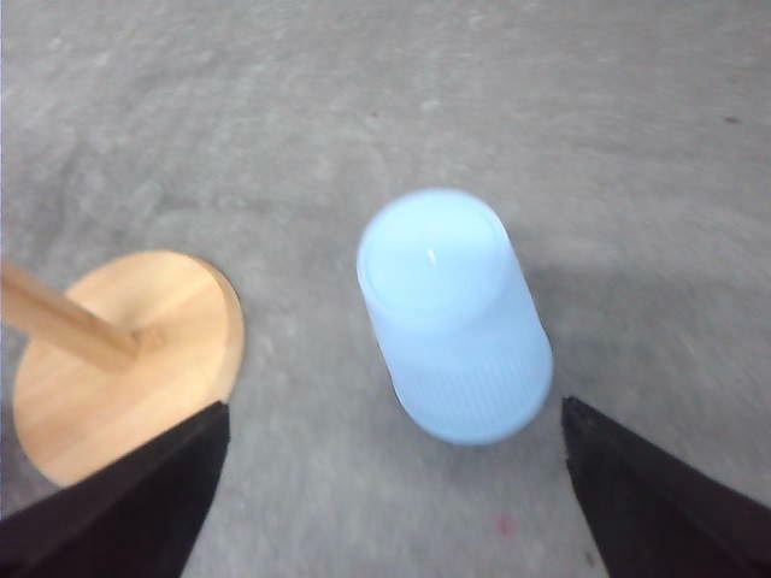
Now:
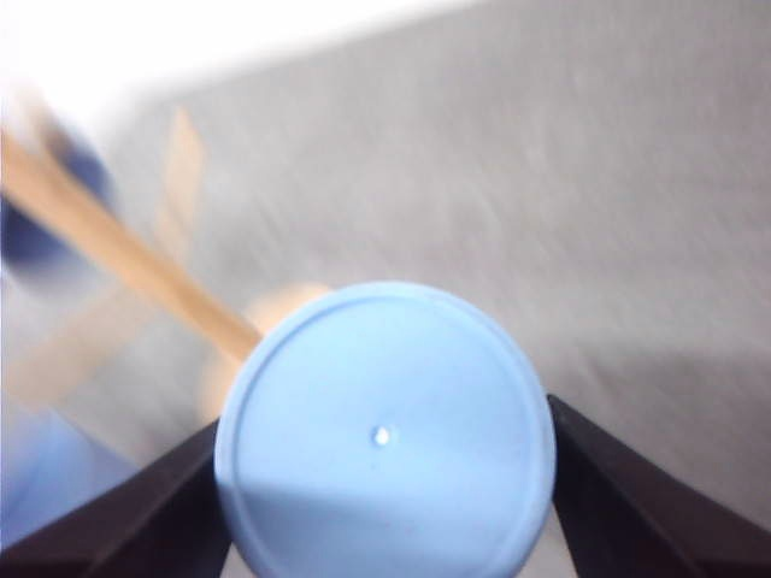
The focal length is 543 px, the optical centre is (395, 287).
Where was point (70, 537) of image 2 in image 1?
on the gripper
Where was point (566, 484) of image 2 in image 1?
on the gripper
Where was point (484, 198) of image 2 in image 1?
[370, 141]
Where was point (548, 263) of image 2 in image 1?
hidden
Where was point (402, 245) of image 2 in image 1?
[274, 192]
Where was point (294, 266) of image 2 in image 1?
[132, 213]
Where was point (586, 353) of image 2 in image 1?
hidden
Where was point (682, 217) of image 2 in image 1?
[583, 178]
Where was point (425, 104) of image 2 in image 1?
[293, 18]
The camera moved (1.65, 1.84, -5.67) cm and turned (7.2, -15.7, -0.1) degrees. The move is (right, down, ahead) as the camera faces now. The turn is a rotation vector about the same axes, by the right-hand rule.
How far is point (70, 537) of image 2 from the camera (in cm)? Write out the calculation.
Same point in image 1: it moves with the camera, so can't triangulate
Depth by eye ≈ 7.2 cm
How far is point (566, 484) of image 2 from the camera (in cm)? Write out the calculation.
Same point in image 1: it moves with the camera, so can't triangulate
Depth by eye ≈ 10.6 cm
